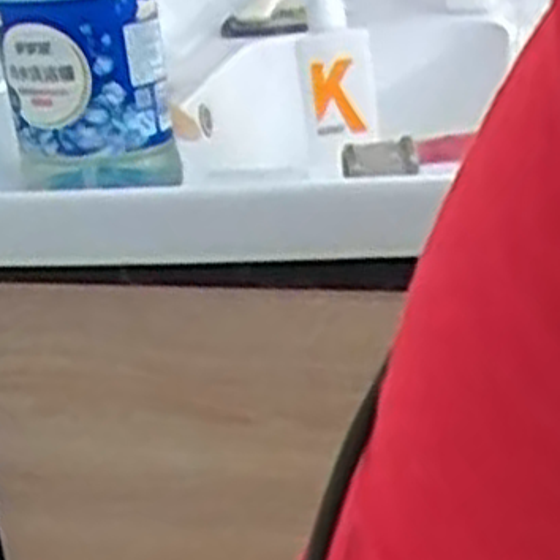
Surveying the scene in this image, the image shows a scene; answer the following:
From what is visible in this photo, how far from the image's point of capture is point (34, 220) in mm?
692

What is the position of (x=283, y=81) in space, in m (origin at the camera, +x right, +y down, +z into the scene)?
(0.004, -0.220, 1.303)

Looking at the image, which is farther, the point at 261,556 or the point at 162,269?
the point at 261,556

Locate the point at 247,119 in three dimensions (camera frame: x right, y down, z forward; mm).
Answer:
(-34, -165, 1205)

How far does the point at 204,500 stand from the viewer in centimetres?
83.0

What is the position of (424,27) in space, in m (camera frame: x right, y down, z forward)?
(0.158, -0.275, 1.299)

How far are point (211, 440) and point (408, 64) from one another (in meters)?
0.591

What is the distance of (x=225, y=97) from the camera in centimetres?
123.2

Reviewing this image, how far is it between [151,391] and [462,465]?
0.607 meters

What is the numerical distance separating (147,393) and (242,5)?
889 mm

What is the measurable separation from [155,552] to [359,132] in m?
0.403

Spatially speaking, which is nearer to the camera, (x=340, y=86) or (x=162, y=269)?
(x=162, y=269)

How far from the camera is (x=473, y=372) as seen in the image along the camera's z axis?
20.7cm

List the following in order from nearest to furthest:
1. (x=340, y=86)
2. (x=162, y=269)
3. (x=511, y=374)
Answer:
(x=511, y=374) → (x=162, y=269) → (x=340, y=86)

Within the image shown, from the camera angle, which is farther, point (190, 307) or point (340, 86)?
point (340, 86)

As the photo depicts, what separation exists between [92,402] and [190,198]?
0.195m

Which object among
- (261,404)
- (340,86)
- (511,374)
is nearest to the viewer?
(511,374)

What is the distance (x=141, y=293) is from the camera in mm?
761

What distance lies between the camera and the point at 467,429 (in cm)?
20.8

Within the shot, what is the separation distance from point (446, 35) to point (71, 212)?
0.713m

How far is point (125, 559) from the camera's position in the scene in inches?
34.15

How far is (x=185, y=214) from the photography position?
2.287 ft

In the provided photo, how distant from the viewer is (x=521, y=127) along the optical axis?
211 mm
